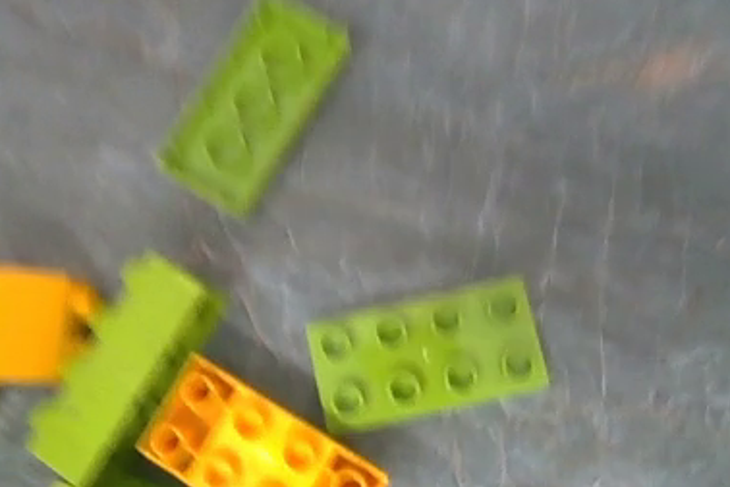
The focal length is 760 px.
**After img = np.fliplr(img), which side of the flat green brick at x=427, y=352 is the orange oblong brick at x=261, y=464 on, left or right?**
right

**Which has less clearance from the photo's bottom edge, the flat green brick at x=427, y=352 or the orange oblong brick at x=261, y=464?**
the orange oblong brick

**If I tell you to grab whichever is farther left in the image, which do you take, the flat green brick at x=427, y=352 or the orange oblong brick at x=261, y=464?**
the orange oblong brick

